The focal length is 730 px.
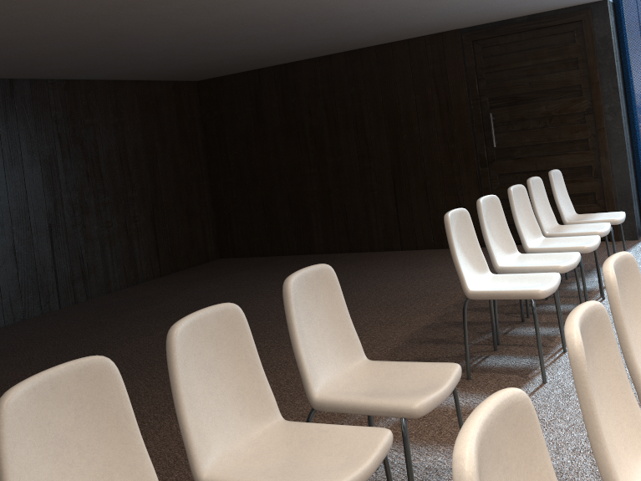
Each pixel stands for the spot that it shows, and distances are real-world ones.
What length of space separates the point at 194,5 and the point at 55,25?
1020mm

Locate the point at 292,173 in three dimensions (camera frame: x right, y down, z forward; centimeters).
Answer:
(-35, -86, 939)

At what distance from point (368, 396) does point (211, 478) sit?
0.69 metres

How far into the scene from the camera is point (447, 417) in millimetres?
3613

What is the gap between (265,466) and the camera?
2257 millimetres

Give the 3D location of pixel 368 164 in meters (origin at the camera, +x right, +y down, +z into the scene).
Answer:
(0.58, -0.92, 8.78)

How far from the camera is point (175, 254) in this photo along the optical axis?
953 cm

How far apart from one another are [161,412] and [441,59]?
17.4 ft

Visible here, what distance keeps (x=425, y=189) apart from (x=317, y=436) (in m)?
6.30

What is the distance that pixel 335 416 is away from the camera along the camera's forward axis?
3.85 m

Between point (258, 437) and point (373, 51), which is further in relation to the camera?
point (373, 51)

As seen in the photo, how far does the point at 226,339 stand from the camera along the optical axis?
246cm

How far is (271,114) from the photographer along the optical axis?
9.40 meters

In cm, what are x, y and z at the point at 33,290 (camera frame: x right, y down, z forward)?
(-295, 49, 779)

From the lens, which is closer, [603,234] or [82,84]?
[603,234]

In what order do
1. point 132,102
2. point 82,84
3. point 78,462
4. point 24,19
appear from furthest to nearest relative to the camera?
point 132,102
point 82,84
point 24,19
point 78,462

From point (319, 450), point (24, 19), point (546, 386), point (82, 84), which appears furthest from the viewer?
point (82, 84)

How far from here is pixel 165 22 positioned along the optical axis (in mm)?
5531

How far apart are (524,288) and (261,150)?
241 inches

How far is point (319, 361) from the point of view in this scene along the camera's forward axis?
2.87 m

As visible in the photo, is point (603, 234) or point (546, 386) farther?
point (603, 234)

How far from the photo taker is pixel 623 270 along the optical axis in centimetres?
235

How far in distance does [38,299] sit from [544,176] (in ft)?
17.9
